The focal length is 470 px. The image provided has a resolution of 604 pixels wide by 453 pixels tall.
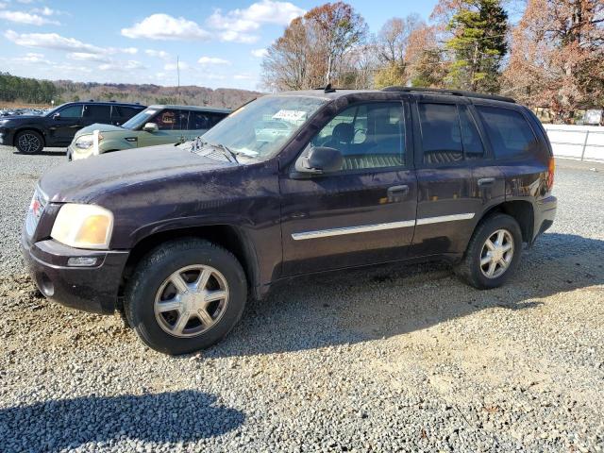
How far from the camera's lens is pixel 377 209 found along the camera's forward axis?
367cm

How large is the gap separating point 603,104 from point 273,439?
113 ft

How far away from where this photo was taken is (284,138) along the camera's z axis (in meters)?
3.47

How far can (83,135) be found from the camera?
9453 millimetres

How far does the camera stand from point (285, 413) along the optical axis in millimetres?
2646

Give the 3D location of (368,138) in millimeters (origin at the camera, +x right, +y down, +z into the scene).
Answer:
(534, -709, 3738)

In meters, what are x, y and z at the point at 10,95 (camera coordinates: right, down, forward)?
(-31.25, -14.03, 49.97)

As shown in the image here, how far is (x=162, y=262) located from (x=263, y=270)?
0.73m

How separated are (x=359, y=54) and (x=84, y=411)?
60638 millimetres

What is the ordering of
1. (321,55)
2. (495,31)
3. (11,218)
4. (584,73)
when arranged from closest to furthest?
1. (11,218)
2. (584,73)
3. (495,31)
4. (321,55)

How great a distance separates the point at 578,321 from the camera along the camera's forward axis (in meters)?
4.01

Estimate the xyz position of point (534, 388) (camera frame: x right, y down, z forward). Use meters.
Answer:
(1.51, 1.05, 3.01)

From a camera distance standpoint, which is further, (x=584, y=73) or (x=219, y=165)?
(x=584, y=73)

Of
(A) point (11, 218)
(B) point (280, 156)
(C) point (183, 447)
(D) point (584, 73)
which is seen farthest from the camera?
(D) point (584, 73)

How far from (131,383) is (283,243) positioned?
1.33 meters

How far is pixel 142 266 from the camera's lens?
2.97m

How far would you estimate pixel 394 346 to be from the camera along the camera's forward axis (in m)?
3.45

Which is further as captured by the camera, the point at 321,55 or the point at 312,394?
the point at 321,55

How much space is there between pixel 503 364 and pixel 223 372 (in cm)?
194

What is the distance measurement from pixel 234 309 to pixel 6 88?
191 feet

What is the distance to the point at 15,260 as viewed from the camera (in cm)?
462

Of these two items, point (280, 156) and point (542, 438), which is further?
point (280, 156)

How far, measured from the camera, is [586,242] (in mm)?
6465
